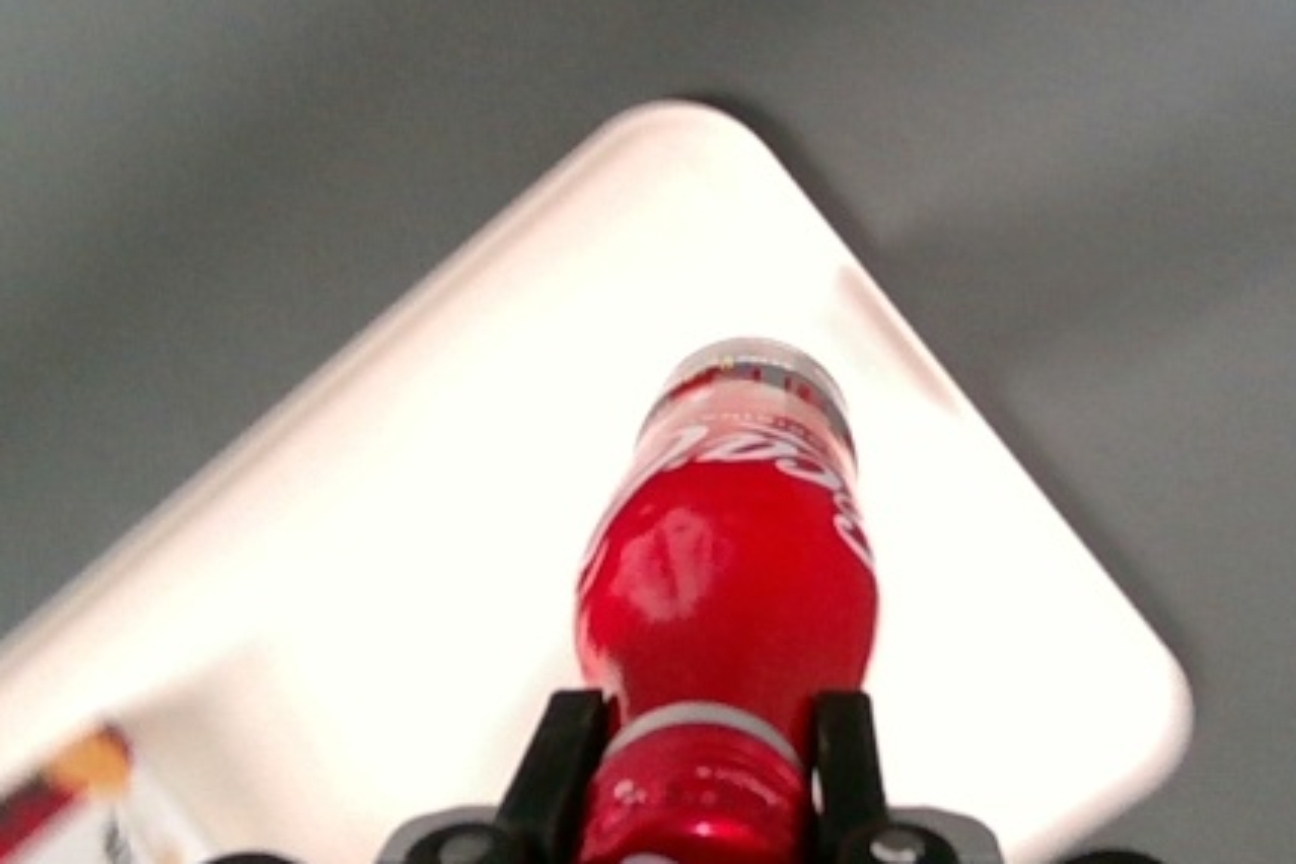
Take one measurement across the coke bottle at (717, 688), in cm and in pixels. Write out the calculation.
True size ~ 3.5 cm
Edge pixels: (599, 687), (858, 690)
Size in the image = sqrt((858 - 599)**2 + (690 - 687)**2) = 259 px
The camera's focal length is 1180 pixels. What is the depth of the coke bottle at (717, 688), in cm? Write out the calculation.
Depth = focal length * true size / size in the image = 1180 * 3.5 / 259 = 15.9 cm
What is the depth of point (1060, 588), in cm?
36.2
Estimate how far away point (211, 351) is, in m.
0.375
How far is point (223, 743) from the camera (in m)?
0.393
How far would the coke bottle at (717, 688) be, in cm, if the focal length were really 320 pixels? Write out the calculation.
Depth = focal length * true size / size in the image = 320 * 3.5 / 259 = 4.3 cm
